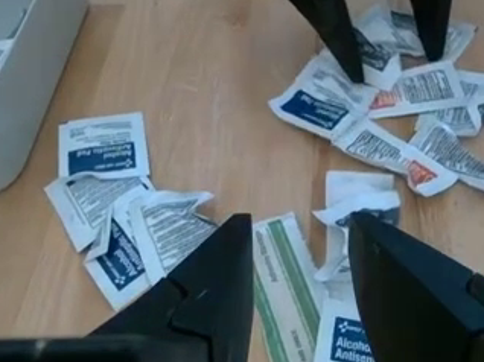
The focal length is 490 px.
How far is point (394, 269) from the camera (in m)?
0.08
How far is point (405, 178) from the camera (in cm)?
25.7
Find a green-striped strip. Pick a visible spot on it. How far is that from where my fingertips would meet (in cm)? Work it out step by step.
Where the fingertips would meet: pixel (296, 228), depth ≈ 11.0 cm
Green-striped strip: pixel (302, 297), depth ≈ 22.5 cm
Forward = object depth - fingertip depth = 22.5 - 11.0 = 11.5 cm
Right of the fingertips ≈ 1.4 cm
Down from the fingertips ≈ 5.2 cm
Total distance = sqrt(forward^2 + right^2 + down^2) = sqrt(11.5^2 + 1.4^2 + 5.2^2) = 12.7 cm
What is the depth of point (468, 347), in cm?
5.9
